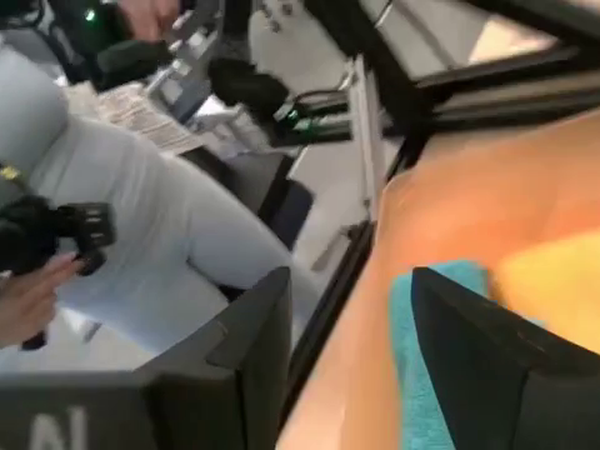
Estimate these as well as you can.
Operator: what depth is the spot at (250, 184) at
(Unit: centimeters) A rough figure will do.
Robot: The spot at (250, 184) sits about 122 cm away.
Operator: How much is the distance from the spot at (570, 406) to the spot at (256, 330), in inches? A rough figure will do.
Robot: Around 2 in.
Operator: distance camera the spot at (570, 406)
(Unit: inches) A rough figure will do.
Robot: 2 in from the camera.
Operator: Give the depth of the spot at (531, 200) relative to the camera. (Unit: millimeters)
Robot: Close to 273 mm.
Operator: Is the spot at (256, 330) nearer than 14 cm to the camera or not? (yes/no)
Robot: yes
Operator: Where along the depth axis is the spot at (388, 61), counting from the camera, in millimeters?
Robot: About 356 mm.
